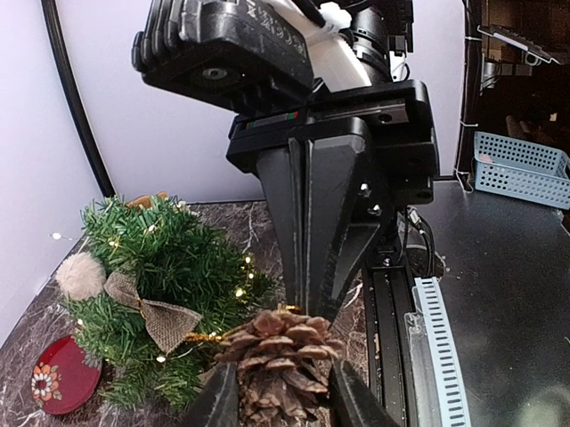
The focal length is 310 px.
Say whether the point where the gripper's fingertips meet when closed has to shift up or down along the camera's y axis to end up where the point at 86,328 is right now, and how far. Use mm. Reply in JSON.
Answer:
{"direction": "down", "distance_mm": 48}

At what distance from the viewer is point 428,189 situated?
13.6 centimetres

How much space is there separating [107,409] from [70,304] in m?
0.222

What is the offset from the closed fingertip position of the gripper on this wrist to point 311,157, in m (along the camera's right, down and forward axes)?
(0.011, -0.076, 0.027)

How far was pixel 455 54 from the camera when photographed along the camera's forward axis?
530 millimetres

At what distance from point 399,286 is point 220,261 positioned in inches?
13.06

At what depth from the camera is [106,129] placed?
2.496ft

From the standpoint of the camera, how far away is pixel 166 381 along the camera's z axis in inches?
9.09

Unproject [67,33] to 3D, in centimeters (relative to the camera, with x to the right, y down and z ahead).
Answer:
(-57.6, -49.7, 59.5)

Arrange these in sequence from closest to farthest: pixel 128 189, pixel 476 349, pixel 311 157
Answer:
pixel 311 157, pixel 476 349, pixel 128 189

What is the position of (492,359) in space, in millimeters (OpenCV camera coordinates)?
(295, 200, 315)

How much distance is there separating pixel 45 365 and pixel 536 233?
980 mm

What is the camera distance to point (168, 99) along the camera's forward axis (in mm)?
686

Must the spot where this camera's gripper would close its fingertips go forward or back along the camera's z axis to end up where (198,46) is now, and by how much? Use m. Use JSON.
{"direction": "back", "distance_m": 0.031}

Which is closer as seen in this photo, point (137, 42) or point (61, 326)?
point (137, 42)

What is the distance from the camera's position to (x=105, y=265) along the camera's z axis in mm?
265

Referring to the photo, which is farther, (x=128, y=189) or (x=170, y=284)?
(x=128, y=189)

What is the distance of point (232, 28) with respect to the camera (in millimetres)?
60

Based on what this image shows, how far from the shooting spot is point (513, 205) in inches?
22.47

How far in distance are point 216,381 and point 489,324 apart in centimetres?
45.3

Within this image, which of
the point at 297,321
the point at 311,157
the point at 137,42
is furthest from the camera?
the point at 311,157

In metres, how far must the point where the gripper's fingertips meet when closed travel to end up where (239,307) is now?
0.194

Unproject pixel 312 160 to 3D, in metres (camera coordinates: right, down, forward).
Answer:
(0.014, -0.021, 0.119)

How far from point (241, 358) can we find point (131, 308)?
0.184 m

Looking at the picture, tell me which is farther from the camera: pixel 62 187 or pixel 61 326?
pixel 62 187

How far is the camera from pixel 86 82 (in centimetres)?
67.9

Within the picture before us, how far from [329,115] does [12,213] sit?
75.1 cm
